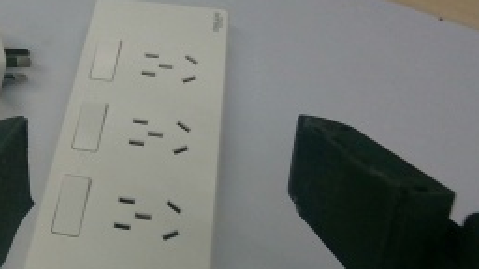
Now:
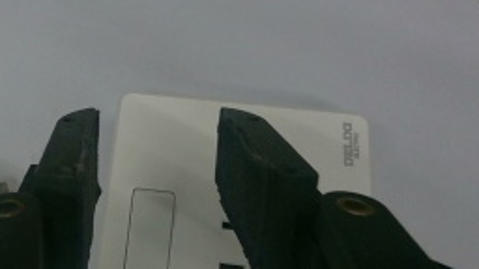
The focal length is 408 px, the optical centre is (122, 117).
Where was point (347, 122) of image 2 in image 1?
[217, 12]
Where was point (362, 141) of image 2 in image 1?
[224, 20]
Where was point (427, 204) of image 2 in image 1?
[269, 72]
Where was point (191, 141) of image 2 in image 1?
[134, 19]
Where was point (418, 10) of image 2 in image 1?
out of view
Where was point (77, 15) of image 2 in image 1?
out of view
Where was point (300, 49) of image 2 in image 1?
out of view
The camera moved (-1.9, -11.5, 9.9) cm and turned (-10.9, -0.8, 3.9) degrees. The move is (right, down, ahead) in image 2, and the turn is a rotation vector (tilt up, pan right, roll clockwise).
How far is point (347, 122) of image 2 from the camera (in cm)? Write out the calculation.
In image 1: (217, 12)
Lens distortion: small
With the camera's turn undone = (217, 12) rotated by (10.9, 0.8, -3.9) degrees = (220, -84)
Parallax in y = -84 - 122 = -206 px
Pixels from centre = -84 - 117 = -201 px
Depth = (focal length · move down - pixels from centre · move ahead) / parallax = (408 · (-11.5) - (-201) · 9.9) / (-206) = (-4692 - (-1989.9)) / (-206) = -2702.1 / (-206) = 13.1 cm
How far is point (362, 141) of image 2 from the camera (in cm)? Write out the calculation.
In image 1: (224, 20)
Lens distortion: small
With the camera's turn undone = (224, 20) rotated by (10.9, 0.8, -3.9) degrees = (227, -75)
Parallax in y = -75 - 141 = -216 px
Pixels from centre = -75 - 117 = -192 px
Depth = (focal length · move down - pixels from centre · move ahead) / parallax = (408 · (-11.5) - (-192) · 9.9) / (-216) = (-4692 - (-1900.8)) / (-216) = -2791.2 / (-216) = 12.9 cm
